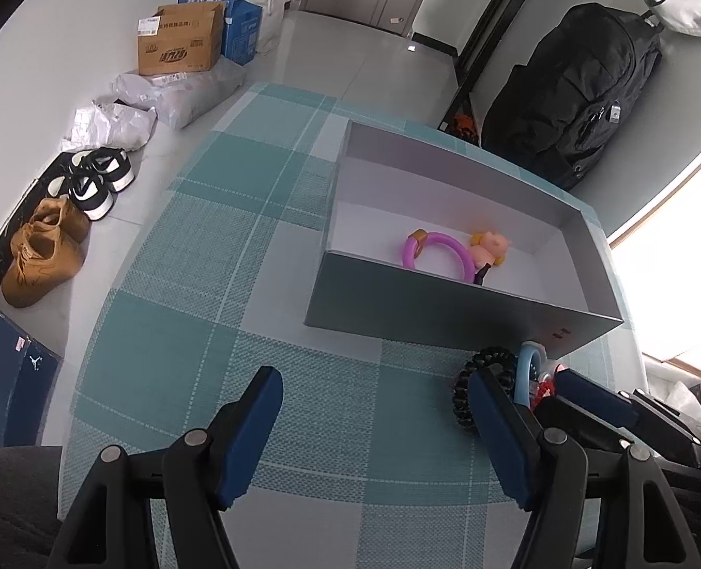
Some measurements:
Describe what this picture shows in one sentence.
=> Black gripper fingers with blue pads reach over a table with a teal and white checked cloth, where an open grey box holds a pink-purple ring and a small toy-like item, with shoes, bags and a cardboard box on the floor behind.
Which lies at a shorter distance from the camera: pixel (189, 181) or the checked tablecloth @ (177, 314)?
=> The checked tablecloth @ (177, 314) is the nearer one.
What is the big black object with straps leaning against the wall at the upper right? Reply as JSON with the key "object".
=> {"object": "backpack"}
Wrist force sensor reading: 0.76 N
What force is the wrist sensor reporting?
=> 0.76 N
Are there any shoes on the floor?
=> Yes, there are.
